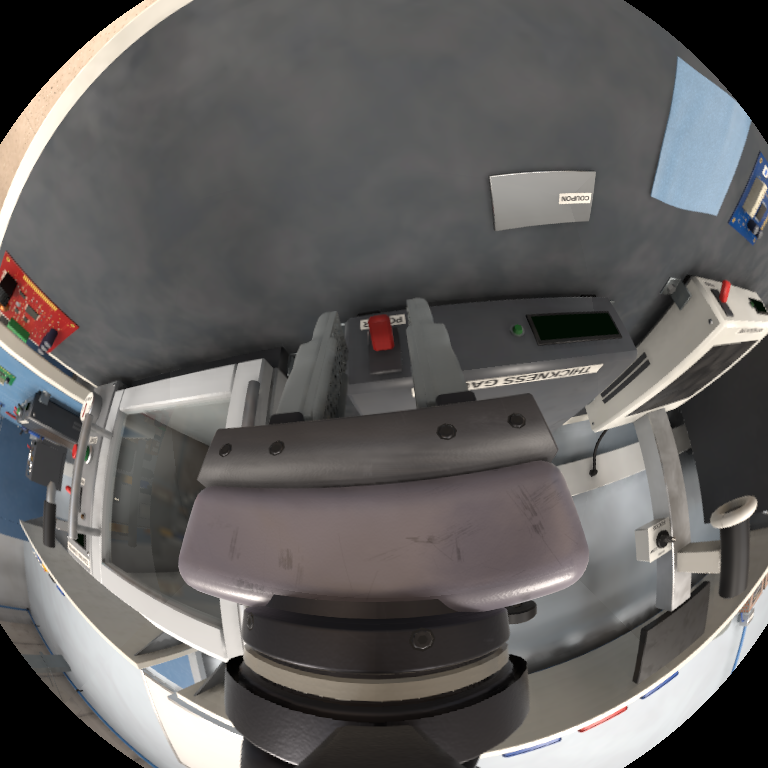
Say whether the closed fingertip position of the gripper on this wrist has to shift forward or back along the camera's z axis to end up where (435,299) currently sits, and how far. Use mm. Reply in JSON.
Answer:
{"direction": "forward", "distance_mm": 57}

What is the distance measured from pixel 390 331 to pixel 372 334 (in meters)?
0.012

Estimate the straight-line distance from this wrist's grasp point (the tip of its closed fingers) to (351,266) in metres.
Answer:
0.056

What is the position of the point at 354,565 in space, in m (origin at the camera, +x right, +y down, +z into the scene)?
(-0.005, 0.033, 0.042)

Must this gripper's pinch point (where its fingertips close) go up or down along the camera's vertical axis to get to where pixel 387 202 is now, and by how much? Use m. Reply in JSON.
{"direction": "up", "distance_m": 0.071}

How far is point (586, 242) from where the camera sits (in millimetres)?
146

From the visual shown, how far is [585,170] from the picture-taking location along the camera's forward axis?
0.095m

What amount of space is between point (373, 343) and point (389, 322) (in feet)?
0.060

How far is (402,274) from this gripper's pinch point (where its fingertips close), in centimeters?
5.9

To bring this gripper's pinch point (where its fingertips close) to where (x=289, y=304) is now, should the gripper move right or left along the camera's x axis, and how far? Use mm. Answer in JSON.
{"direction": "left", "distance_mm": 70}

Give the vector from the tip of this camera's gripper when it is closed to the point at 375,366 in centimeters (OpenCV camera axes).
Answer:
(-0.1, 2.1, 2.6)

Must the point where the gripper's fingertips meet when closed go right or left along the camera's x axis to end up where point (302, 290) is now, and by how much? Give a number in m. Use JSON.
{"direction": "left", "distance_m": 0.056}

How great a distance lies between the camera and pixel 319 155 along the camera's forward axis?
0.102 m

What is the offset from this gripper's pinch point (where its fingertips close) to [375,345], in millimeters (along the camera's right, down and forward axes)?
(-1, 7, 26)

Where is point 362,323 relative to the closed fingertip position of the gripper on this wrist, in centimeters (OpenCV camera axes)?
(-1.1, -1.2, 4.8)

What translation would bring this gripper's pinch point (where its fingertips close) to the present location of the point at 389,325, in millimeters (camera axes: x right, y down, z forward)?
(8, -5, 19)

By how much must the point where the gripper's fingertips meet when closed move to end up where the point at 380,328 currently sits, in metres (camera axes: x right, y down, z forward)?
(0.002, -0.003, 0.019)

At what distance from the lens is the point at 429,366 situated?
0.096 meters

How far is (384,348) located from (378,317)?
22 millimetres

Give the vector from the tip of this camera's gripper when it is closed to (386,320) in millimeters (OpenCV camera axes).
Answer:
(6, -7, 16)
